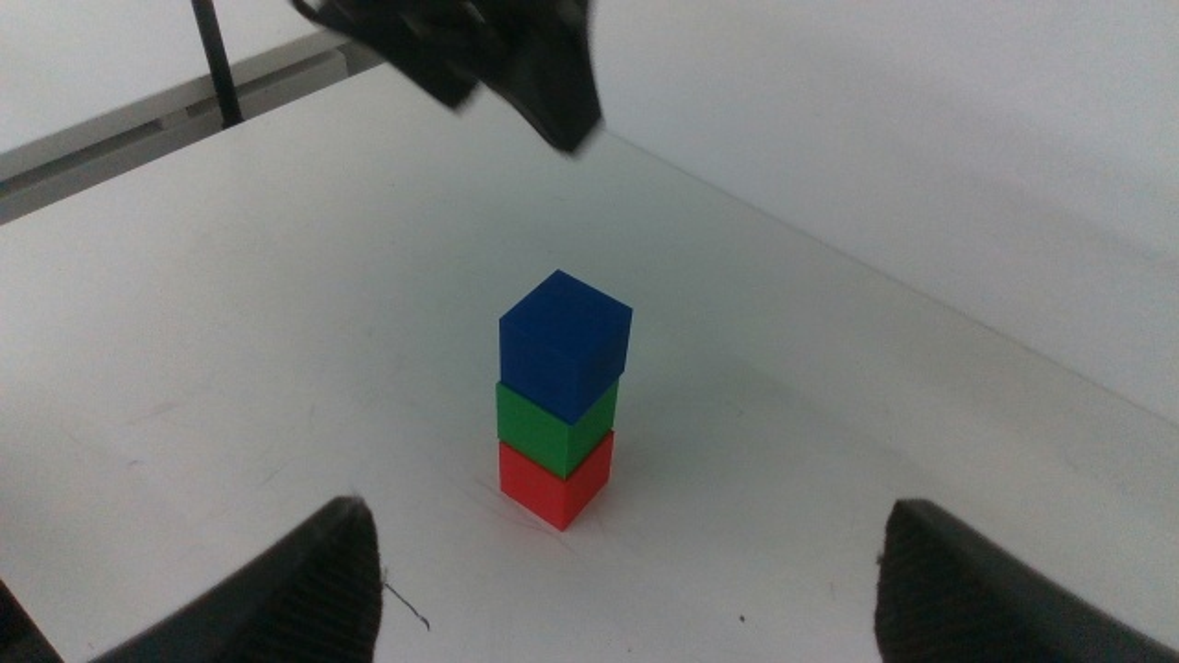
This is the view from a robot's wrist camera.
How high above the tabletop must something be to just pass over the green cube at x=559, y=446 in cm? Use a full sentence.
Measured up from the tabletop, the highest point of the green cube at x=559, y=446 is at 9.1 cm.
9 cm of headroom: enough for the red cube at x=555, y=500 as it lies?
yes
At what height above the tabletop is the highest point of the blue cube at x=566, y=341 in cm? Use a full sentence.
The top of the blue cube at x=566, y=341 is 14.6 cm above the tabletop.
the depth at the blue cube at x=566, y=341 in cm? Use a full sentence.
The blue cube at x=566, y=341 appears at a camera distance of 42.0 cm.
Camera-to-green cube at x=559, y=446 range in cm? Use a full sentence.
The green cube at x=559, y=446 appears at a camera distance of 45.9 cm.
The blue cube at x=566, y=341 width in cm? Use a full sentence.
Edge to edge, the blue cube at x=566, y=341 spans 7.1 cm.
